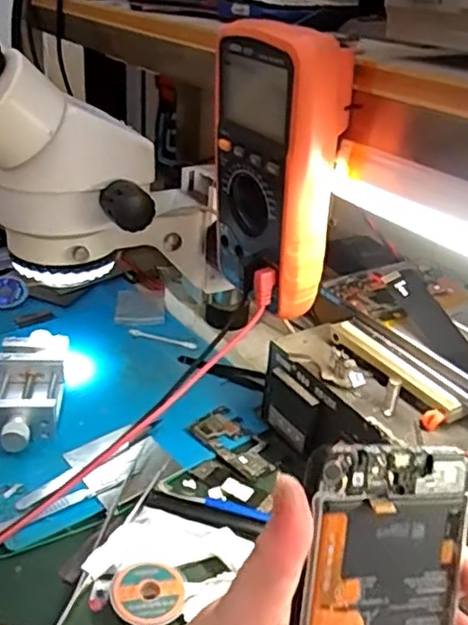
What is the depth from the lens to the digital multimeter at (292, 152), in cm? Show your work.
Edges: (292, 25), (277, 316)
Physical size across the view: about 18.8 cm
Size in the image = sqrt((292 - 277)^2 + (316 - 25)^2) = 291 px
Focal length: about 630 px
Distance from the camera = focal length * physical size / size in the image = 630 * 18.8 / 291 = 40.7 cm
